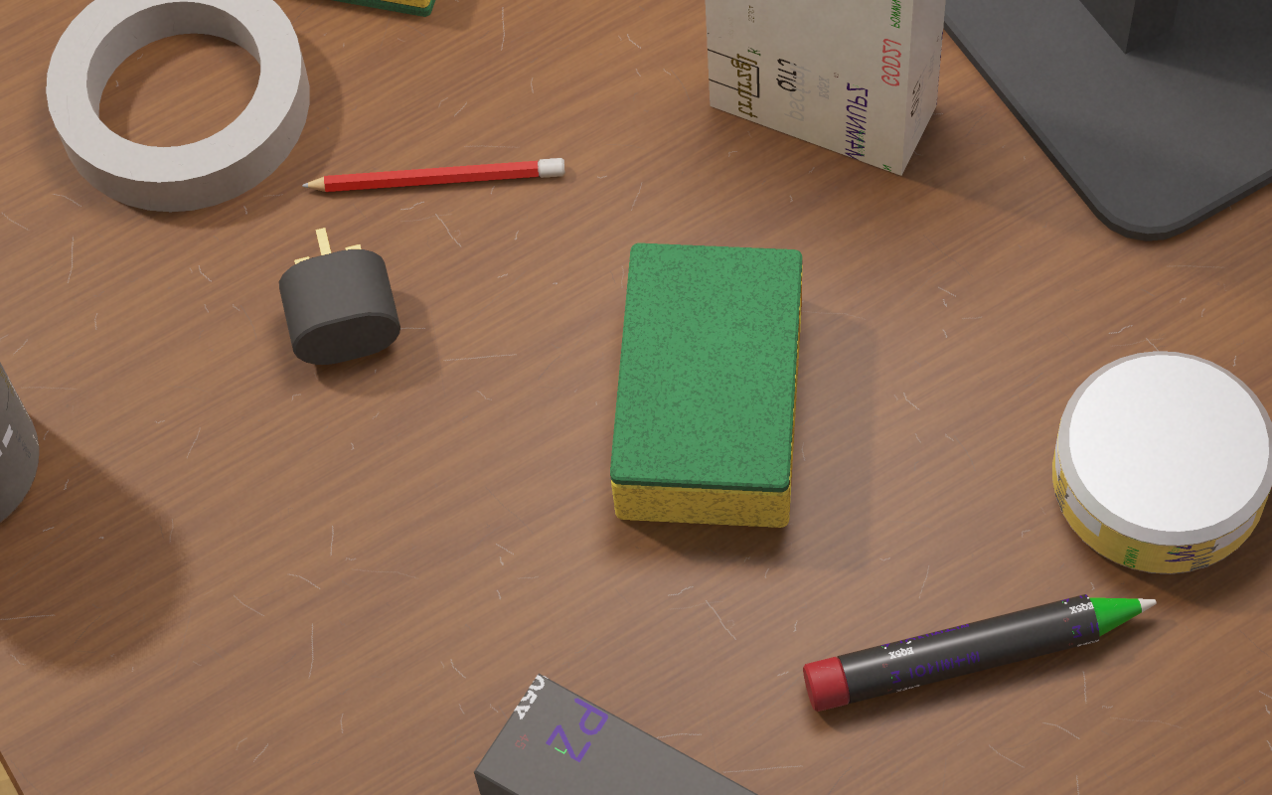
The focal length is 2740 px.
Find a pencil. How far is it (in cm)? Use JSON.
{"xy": [439, 175], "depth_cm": 117.2}
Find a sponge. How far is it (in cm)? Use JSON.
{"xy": [708, 386], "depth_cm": 108.2}
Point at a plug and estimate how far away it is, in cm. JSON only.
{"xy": [339, 304], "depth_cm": 111.4}
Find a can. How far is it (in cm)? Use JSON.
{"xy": [1163, 462], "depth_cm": 106.2}
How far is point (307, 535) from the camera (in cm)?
110.4
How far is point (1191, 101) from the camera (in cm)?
116.8
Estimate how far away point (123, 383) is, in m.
1.141
